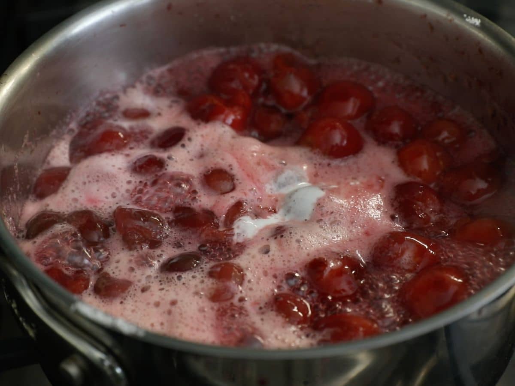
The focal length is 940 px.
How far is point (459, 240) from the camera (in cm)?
35.9
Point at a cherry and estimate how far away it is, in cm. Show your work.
Pixel: (346, 327)
Edges: (314, 327), (380, 329)
Span in pixels = √((380 - 314)² + (329 - 327)²) = 66 px
Real span ≈ 2.2 cm
Distance = focal length × real span / span in pixels = 940 × 2.2 / 66 = 31.3 cm
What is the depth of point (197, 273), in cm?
34.5
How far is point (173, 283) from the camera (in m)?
0.341
